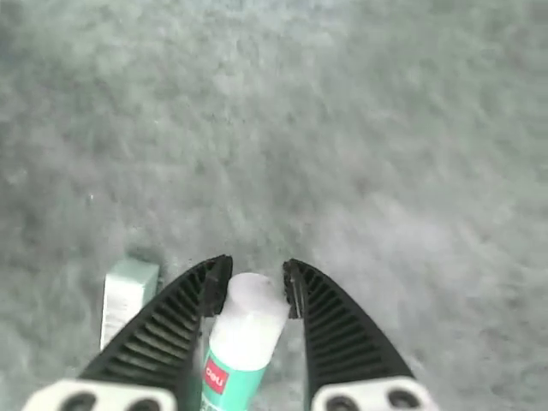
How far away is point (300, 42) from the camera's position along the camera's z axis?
0.430ft

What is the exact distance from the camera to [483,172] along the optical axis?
0.143 m

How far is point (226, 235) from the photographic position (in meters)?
0.154

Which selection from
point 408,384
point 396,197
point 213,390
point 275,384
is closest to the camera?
point 408,384

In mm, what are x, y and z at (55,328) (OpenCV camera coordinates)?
(-101, 54, 171)

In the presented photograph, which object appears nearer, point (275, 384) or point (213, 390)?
point (213, 390)

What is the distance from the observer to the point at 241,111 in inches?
5.47

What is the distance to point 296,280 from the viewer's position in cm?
11.9

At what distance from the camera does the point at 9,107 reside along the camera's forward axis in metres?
0.141

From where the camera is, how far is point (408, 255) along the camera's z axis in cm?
15.5

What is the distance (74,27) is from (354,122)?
0.333 feet

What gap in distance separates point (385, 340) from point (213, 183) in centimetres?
8.6

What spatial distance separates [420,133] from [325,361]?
0.090 metres

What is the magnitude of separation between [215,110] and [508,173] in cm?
11.0

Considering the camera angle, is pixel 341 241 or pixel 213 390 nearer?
pixel 213 390

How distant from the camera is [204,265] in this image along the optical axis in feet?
0.402

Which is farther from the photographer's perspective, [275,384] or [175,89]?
[275,384]

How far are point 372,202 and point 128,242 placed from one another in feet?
0.324

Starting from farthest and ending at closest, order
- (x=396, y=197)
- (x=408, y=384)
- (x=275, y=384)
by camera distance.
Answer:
(x=275, y=384) → (x=396, y=197) → (x=408, y=384)

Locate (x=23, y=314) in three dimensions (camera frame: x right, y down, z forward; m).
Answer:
(-0.114, 0.048, 0.170)

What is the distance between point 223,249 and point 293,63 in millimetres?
76

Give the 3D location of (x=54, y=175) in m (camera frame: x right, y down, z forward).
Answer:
(-0.088, -0.012, 0.149)

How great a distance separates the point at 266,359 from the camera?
126 mm
